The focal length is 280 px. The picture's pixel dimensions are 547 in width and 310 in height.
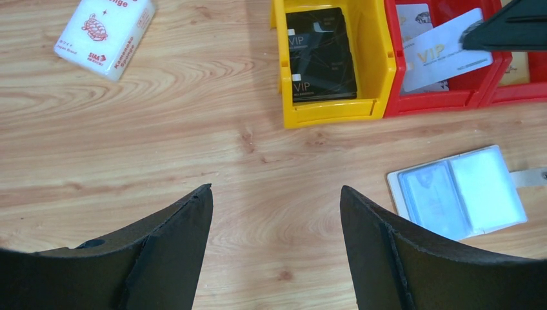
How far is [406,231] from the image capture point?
0.09 meters

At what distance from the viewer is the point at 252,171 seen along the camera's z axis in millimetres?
344

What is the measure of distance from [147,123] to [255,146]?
0.14m

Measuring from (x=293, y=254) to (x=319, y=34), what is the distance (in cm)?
28.1

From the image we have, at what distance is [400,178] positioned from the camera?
350mm

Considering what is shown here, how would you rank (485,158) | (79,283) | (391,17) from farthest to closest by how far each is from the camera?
1. (485,158)
2. (391,17)
3. (79,283)

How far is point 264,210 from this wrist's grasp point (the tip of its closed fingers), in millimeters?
197

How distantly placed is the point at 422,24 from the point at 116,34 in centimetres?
39.2

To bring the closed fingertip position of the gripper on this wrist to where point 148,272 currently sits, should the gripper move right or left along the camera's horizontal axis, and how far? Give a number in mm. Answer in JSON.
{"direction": "left", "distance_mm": 34}

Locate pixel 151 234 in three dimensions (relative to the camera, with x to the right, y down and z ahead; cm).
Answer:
(-3.7, 2.3, 8.1)

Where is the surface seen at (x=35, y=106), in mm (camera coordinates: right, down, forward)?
(-296, -63, 336)

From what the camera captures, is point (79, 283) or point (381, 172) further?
point (381, 172)

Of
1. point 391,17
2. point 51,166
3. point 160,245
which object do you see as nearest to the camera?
point 160,245

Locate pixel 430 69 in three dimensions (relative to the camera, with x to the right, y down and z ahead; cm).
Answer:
(17.5, -10.2, 31.9)

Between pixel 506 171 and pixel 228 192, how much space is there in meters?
0.35

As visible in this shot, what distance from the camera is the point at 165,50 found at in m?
0.35

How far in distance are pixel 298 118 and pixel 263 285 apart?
0.658ft

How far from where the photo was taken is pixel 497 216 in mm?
338

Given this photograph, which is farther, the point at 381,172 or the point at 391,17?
the point at 381,172

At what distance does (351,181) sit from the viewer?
13.82 inches

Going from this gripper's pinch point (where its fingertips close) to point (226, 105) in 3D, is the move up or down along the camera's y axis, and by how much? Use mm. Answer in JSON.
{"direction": "up", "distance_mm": 83}

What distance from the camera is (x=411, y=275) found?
0.07 m

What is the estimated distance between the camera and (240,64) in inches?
14.17

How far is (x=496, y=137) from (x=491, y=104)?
0.05 meters

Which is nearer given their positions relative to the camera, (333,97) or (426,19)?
(333,97)

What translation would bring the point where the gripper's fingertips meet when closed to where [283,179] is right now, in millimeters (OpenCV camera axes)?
(8, 10, 196)

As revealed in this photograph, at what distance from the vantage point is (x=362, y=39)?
34.0 centimetres
